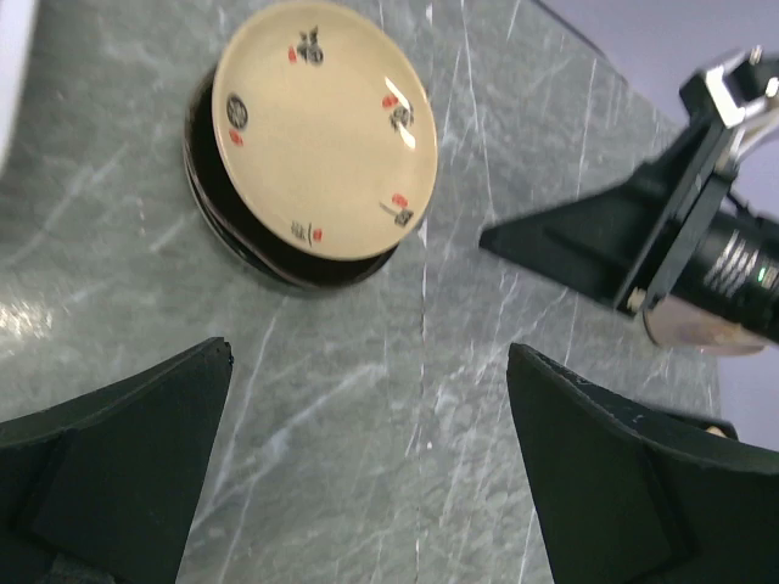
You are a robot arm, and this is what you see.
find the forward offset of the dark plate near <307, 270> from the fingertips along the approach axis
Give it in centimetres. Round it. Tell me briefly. 10 cm from the fingertips.
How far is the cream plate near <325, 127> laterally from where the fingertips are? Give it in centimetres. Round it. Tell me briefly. Something like 4 cm to the left.
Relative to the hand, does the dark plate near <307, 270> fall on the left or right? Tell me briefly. That's left.
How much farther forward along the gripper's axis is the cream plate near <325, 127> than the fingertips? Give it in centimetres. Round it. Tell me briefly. About 19 cm, forward only.
